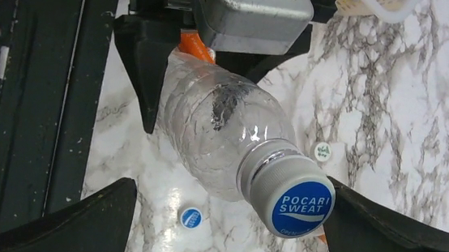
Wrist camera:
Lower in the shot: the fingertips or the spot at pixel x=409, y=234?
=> The spot at pixel x=409, y=234 is lower in the shot.
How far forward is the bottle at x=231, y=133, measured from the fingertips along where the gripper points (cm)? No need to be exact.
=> The bottle at x=231, y=133: 2 cm.
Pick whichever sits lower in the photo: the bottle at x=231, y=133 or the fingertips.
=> In the photo, the fingertips appear lower than the bottle at x=231, y=133.
